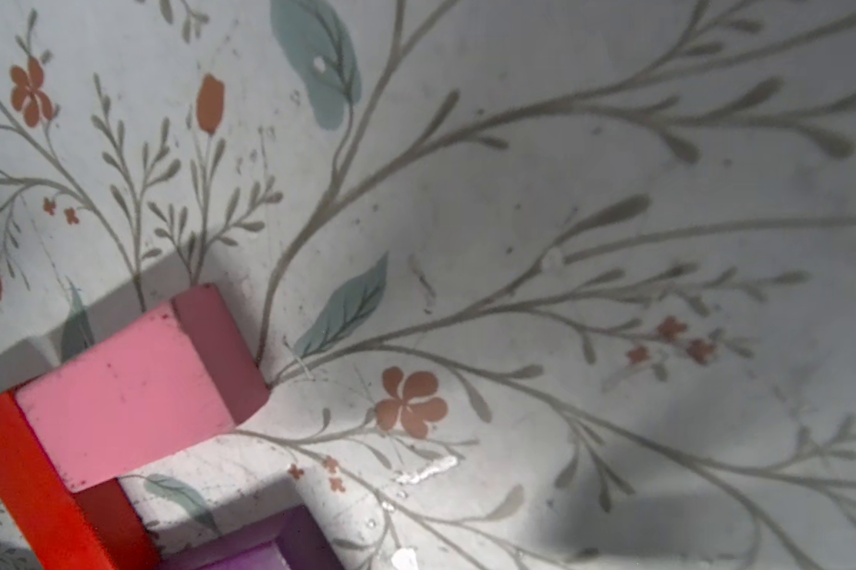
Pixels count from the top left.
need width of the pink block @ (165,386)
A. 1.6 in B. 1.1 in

B. 1.1 in

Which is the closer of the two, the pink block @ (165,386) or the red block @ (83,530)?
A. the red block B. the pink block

B. the pink block

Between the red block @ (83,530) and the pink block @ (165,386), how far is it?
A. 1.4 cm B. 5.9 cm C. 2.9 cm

B. 5.9 cm

